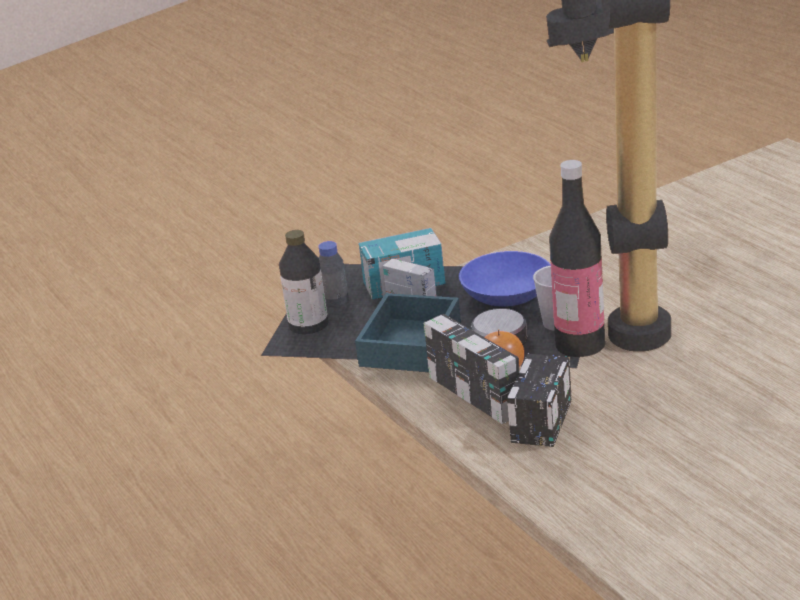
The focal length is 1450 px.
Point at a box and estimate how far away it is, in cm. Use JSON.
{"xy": [408, 278], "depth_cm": 232.9}
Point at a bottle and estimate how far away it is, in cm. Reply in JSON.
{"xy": [576, 271], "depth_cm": 211.0}
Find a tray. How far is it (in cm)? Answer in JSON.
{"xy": [401, 331], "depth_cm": 229.8}
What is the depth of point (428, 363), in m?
2.16
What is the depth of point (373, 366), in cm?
221.5
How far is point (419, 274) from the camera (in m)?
2.31
